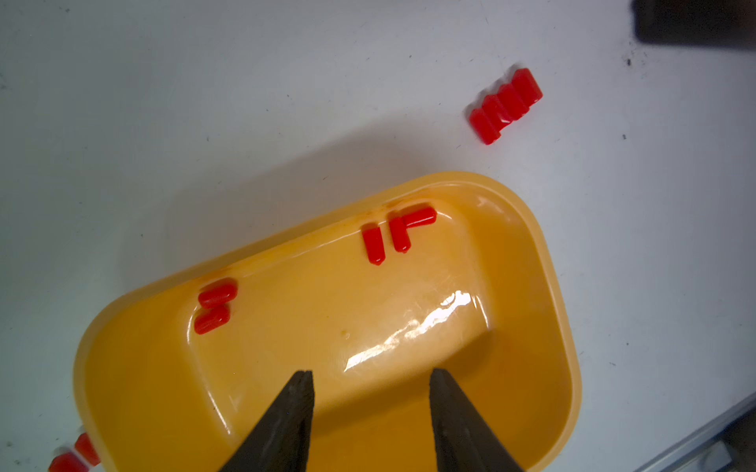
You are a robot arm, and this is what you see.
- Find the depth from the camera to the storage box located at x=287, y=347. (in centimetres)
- Depth: 19.5 centimetres.
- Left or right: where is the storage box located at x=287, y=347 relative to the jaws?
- I'd say left.
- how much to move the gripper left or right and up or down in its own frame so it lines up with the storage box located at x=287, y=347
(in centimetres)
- Move 6.4 centimetres left and 7.1 centimetres down.
